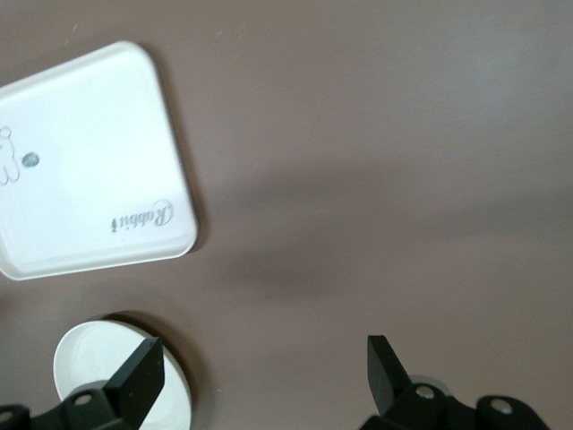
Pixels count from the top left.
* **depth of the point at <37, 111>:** 38 cm
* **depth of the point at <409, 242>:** 31 cm
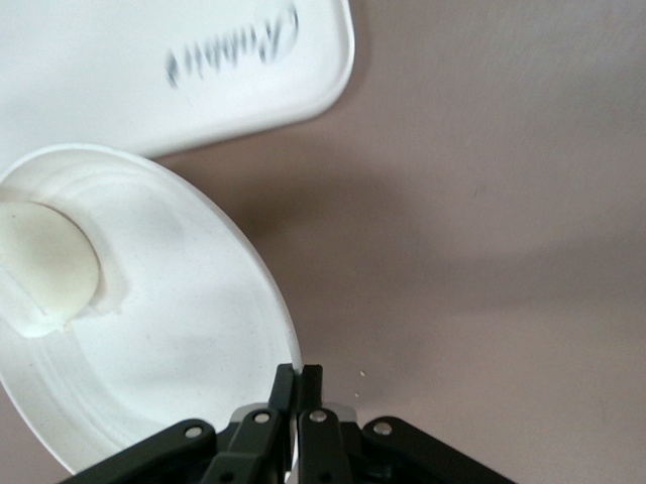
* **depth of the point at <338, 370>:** 27 cm
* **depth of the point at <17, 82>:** 26 cm
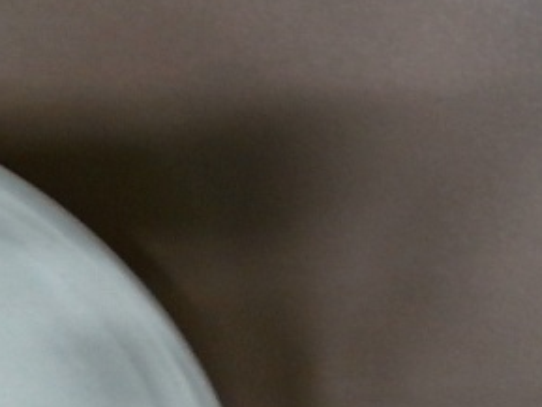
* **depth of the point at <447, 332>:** 16 cm
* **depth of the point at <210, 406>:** 16 cm
